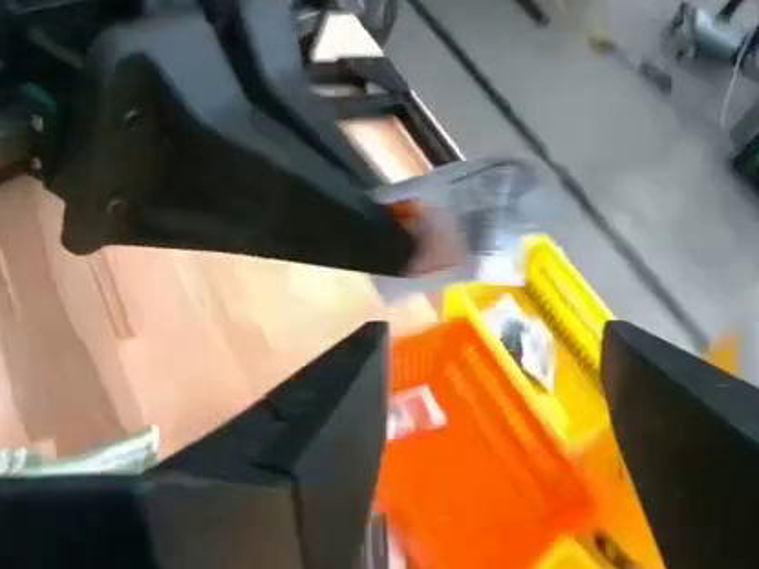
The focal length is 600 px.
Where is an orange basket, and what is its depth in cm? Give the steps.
Pixel: (483, 496)
Opposite edges: (383, 508), (530, 409)
Size in the image = sqrt((530 - 383)**2 + (508 - 409)**2) = 177 px
True size ~ 11.2 cm
Distance from the camera = focal length * true size / size in the image = 600 * 11.2 / 177 = 38.0 cm
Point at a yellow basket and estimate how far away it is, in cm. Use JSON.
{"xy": [556, 297], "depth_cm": 50.1}
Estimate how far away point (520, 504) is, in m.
0.40
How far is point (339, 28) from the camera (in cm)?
67.3
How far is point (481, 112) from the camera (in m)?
2.21
